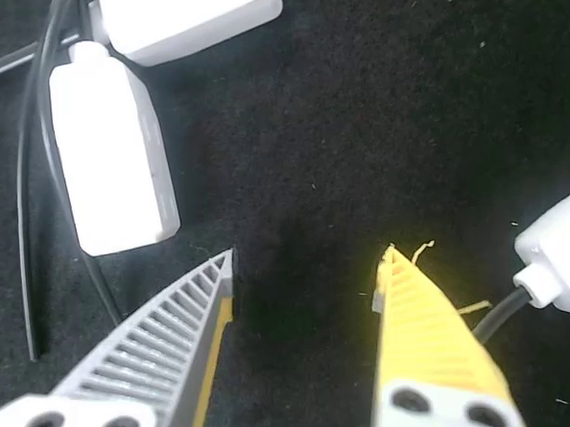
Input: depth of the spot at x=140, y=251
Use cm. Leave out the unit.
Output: 14.0
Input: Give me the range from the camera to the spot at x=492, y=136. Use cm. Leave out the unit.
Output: 14.1
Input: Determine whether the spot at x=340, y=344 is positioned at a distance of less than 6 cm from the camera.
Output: Nope
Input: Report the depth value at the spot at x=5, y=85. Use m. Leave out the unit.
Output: 0.138
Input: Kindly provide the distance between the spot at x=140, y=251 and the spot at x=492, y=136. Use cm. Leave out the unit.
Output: 11.9
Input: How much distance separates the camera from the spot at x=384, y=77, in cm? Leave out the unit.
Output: 14.0
